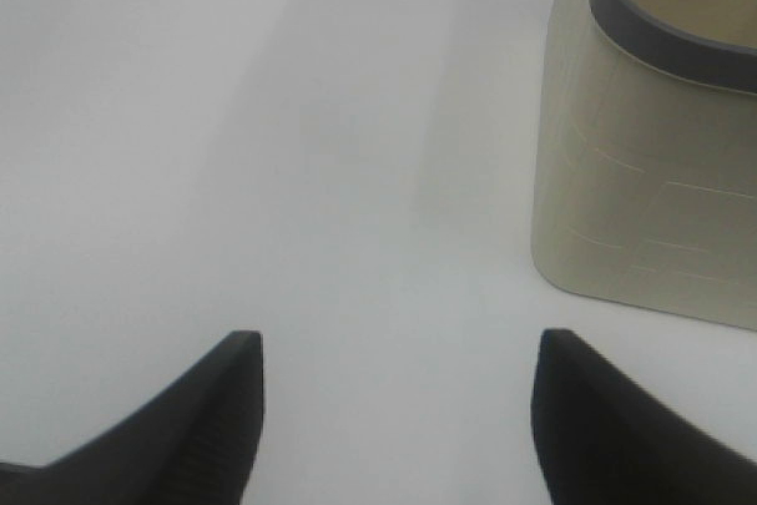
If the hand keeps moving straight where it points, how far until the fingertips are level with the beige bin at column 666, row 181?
18.3 centimeters.

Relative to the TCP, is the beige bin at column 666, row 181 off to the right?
Yes.

